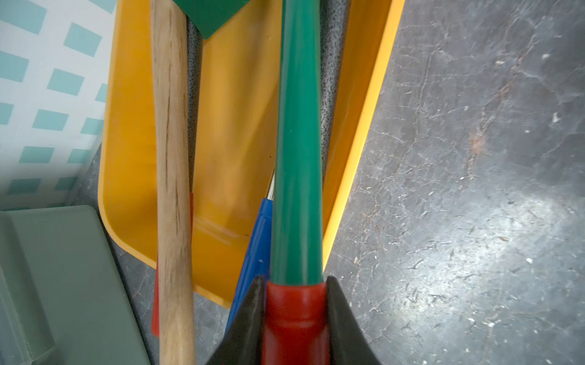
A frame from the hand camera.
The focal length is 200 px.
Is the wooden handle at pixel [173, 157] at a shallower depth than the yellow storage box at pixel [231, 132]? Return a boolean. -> true
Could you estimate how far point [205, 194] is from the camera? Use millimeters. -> 256 mm
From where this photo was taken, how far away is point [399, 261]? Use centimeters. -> 20.5 cm
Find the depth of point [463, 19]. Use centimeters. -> 17.8 cm
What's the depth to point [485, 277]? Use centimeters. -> 18.6 cm
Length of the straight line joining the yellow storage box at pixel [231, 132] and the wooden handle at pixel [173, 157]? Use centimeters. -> 10.7 cm
